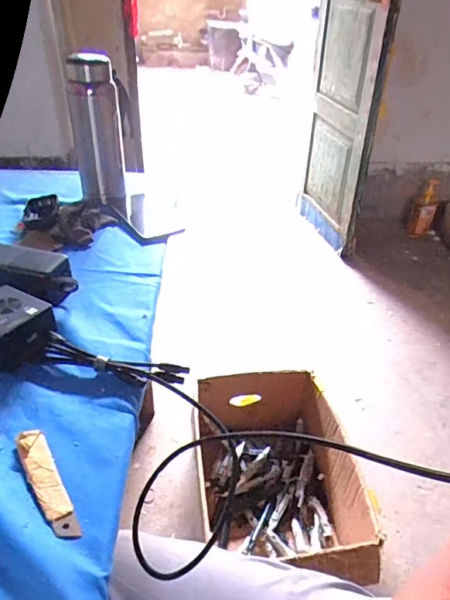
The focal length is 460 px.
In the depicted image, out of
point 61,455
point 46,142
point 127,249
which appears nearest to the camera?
point 61,455

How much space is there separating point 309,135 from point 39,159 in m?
1.18

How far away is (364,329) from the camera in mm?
1462

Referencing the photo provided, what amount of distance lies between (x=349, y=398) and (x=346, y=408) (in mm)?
42

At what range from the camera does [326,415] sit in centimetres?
98.5

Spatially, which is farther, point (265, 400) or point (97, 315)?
point (265, 400)

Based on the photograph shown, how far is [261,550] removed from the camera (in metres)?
0.91

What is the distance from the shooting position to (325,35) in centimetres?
181.5

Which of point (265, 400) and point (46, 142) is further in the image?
point (46, 142)

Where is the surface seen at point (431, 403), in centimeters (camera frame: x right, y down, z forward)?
(56.9, 28.6, 125.5)

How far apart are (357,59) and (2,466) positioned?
172.7 centimetres

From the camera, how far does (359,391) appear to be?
1269mm

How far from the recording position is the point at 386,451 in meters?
1.15

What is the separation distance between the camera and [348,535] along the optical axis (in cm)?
87.3

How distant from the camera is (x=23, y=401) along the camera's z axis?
431 mm

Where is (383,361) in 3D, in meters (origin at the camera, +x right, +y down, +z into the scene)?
(0.470, 0.182, 1.348)

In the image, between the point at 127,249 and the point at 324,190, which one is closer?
the point at 127,249

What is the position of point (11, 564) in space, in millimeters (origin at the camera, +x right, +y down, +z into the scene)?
(-146, 181, 313)

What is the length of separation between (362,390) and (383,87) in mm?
1006

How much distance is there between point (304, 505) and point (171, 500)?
28.6 cm

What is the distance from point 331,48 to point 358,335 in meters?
1.15

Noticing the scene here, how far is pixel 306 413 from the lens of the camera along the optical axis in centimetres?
109.5

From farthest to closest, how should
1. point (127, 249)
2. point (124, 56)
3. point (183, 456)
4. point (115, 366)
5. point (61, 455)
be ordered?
point (124, 56), point (183, 456), point (127, 249), point (115, 366), point (61, 455)
